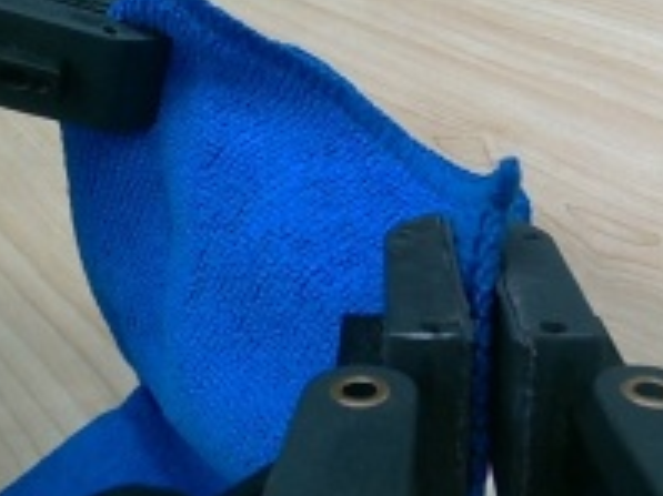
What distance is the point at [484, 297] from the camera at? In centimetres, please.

8.9

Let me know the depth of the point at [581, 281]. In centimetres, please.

24.0

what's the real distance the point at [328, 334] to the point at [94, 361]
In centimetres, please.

17.3

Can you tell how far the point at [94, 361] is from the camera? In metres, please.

0.265

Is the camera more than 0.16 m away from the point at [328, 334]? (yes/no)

No.

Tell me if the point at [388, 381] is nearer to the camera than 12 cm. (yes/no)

Yes.

